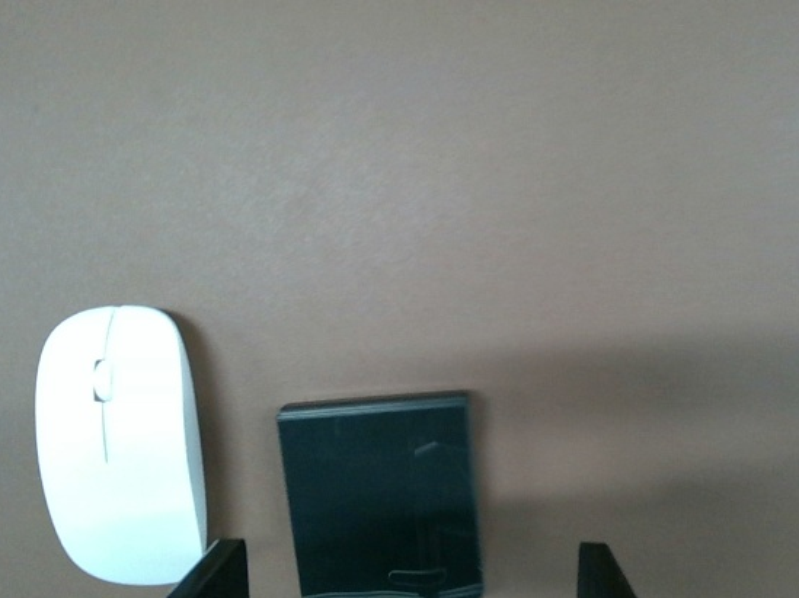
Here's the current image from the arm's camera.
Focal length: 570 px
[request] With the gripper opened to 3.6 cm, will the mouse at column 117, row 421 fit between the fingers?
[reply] No
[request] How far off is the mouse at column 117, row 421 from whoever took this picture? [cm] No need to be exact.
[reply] It's about 20 cm away.
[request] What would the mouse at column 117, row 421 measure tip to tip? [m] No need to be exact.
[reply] 0.11 m or so.
